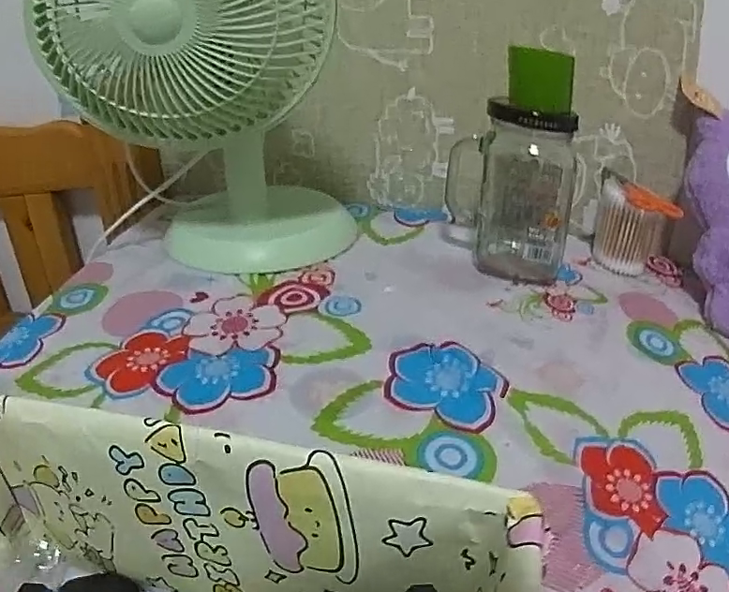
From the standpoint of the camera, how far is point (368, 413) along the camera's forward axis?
31.3 cm

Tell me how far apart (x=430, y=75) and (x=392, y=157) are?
0.10 meters

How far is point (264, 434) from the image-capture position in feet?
0.96

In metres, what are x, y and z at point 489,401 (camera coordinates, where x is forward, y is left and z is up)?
(0.328, -0.074, -0.058)

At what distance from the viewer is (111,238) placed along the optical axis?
635 millimetres

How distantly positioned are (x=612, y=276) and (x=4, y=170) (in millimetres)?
679

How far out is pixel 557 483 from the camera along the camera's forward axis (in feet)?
0.90

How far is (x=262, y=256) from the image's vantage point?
0.46 meters

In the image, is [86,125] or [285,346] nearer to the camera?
[285,346]

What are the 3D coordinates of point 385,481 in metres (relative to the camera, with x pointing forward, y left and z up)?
(0.144, -0.006, -0.047)

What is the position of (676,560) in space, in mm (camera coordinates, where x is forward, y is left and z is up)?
(233, -161, -113)

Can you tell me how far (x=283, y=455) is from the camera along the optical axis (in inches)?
5.80

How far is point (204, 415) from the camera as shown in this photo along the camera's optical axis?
30.5 centimetres

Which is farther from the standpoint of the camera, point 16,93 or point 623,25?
point 16,93

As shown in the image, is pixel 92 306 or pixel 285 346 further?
pixel 92 306

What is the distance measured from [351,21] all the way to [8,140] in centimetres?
41.5

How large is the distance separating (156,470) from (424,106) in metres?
0.48

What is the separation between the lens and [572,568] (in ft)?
0.75

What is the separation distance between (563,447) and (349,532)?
0.617ft

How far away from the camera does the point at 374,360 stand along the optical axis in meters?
0.36

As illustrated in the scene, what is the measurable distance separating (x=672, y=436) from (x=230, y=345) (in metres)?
0.29

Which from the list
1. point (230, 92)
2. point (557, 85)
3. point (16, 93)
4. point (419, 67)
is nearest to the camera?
point (230, 92)

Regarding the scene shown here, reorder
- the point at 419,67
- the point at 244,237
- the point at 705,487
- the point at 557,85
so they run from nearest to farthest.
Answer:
the point at 705,487 < the point at 557,85 < the point at 244,237 < the point at 419,67
